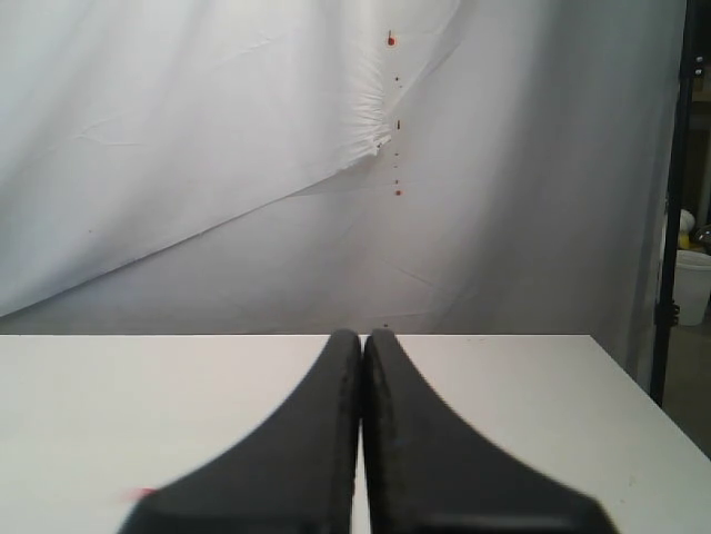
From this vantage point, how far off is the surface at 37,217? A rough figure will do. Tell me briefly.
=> About 92 cm from the camera.
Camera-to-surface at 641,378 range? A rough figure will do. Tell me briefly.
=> Somewhere near 104 cm.
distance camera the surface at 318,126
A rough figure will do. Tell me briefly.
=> Its depth is about 89 cm.
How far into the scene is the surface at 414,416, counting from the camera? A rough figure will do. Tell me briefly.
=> Close to 8 cm.
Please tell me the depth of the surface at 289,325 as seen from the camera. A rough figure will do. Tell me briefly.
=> 99 cm or so.
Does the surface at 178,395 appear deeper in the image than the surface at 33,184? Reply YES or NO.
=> NO
